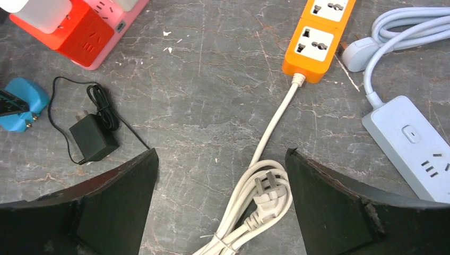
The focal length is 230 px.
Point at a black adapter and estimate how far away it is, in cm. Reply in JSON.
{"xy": [94, 138], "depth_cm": 27.3}
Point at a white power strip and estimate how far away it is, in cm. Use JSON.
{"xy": [409, 141], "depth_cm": 22.7}
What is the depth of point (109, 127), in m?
0.29
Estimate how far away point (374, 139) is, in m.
0.25
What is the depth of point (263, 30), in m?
0.29
